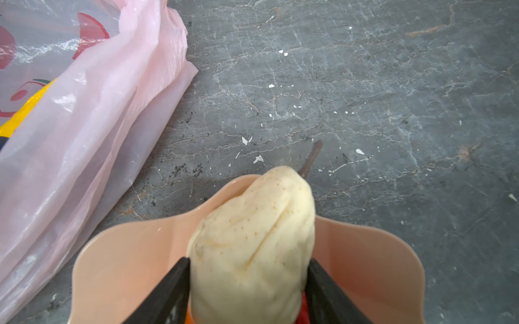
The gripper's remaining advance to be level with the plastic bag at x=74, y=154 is 0.041 meters.
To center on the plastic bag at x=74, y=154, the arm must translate left.
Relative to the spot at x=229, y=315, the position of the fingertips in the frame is higher.
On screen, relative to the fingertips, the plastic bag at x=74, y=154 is higher.
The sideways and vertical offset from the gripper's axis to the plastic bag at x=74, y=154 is 0.105 meters left and 0.041 meters up.
